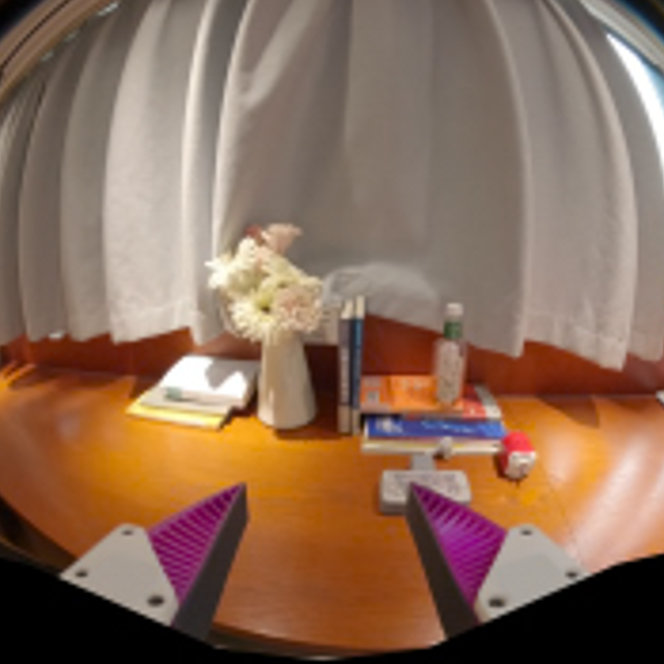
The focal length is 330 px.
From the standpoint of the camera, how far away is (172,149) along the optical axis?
63.4 cm

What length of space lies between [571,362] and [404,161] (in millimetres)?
638

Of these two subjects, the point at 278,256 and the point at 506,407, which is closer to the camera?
the point at 278,256

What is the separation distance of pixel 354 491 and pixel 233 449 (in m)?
0.253

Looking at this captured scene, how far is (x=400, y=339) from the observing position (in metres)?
0.739

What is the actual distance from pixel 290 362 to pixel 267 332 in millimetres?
123

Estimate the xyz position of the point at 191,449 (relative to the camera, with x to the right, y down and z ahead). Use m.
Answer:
(-0.276, 0.227, 0.582)

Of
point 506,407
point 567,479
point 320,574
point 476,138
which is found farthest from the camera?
point 506,407

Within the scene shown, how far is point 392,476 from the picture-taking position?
47.1 centimetres

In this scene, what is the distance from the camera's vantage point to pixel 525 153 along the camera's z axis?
1.526 feet

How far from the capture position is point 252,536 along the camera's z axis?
1.288 ft

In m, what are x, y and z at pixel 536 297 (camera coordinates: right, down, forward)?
(0.469, -0.087, 0.653)

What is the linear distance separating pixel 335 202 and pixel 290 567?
675 millimetres

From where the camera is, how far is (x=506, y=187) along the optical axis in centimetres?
51.9

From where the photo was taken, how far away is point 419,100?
57.9 centimetres

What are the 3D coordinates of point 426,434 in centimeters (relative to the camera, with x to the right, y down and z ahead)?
(18.0, 19.0, 58.7)

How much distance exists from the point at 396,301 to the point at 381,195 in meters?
0.233

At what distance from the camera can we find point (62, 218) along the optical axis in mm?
643

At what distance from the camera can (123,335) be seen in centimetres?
68.0

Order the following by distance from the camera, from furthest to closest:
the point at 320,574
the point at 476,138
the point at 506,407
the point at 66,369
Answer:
the point at 66,369, the point at 506,407, the point at 476,138, the point at 320,574

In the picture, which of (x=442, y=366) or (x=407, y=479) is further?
(x=442, y=366)

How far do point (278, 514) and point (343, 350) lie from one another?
0.967ft
